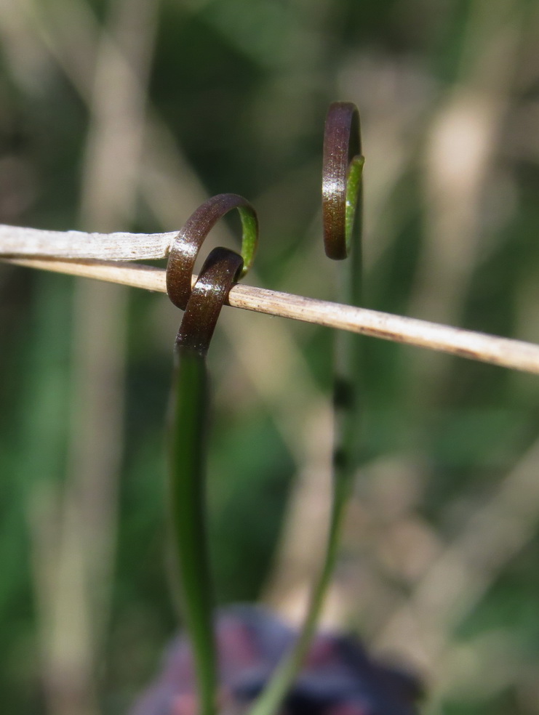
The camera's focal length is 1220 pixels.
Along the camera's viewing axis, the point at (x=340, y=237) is 7.7cm out.
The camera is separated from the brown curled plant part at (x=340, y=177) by 7.7cm.
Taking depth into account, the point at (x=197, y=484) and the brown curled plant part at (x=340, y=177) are 2.3cm apart.
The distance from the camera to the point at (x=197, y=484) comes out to 8.3cm.
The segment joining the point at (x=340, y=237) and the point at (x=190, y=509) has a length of 2.1cm.
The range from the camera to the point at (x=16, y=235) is 8.7cm.
